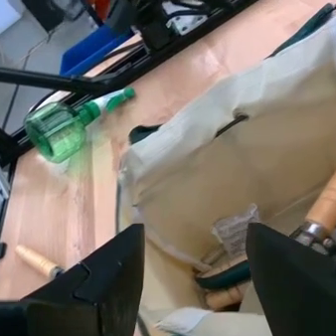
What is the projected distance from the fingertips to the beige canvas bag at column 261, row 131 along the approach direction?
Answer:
about 11.5cm
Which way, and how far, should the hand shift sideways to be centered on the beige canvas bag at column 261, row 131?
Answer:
right: 5.4cm
